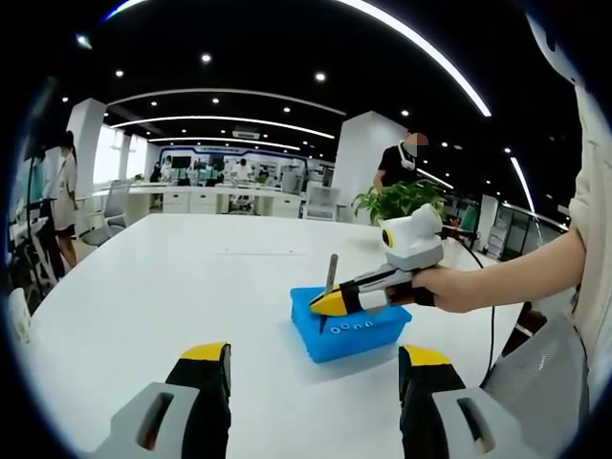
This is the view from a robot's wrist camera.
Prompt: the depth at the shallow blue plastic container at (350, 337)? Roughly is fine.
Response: 0.2 meters

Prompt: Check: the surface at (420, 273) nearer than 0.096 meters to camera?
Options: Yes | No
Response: No

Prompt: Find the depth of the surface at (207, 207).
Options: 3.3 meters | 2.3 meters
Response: 2.3 meters

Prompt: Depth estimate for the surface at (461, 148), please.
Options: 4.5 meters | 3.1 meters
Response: 3.1 meters

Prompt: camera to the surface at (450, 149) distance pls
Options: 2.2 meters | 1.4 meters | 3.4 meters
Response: 3.4 meters

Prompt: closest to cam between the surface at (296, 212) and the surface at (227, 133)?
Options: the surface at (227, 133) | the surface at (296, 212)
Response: the surface at (296, 212)

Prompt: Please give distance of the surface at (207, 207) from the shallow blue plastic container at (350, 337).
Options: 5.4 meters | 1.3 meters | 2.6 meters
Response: 2.6 meters

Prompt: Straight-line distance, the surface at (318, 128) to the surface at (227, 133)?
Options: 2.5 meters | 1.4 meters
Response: 2.5 meters

